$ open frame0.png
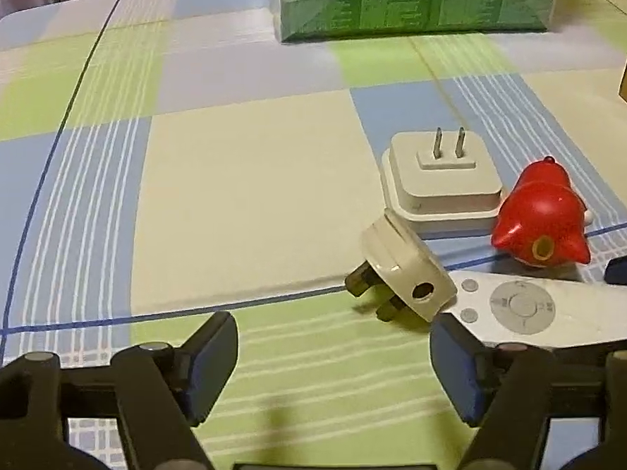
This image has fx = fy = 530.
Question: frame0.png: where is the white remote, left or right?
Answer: right

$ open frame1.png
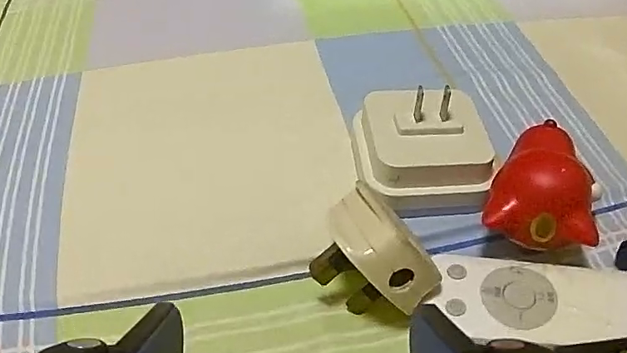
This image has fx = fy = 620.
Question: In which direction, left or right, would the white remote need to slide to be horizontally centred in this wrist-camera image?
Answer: left

